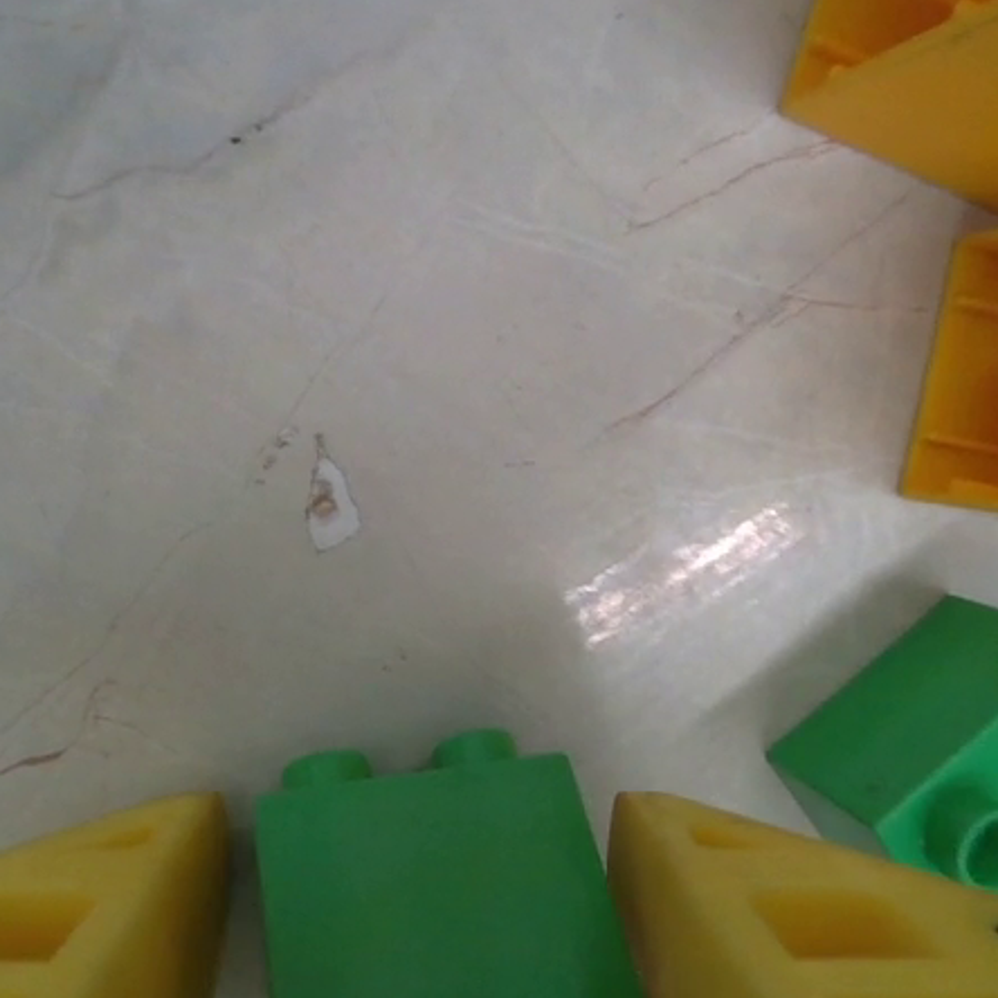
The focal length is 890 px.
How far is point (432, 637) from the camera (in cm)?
9.6
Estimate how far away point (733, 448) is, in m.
0.101
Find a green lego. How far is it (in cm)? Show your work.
Pixel: (439, 909)
Edge pixels: (265, 911), (605, 883)
Span in pixels = √((605 - 265)² + (911 - 883)²) = 341 px
Actual span ≈ 3.1 cm
Distance = focal length · actual span / span in pixels = 890 · 3.1 / 341 = 8.1 cm
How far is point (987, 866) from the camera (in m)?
0.093
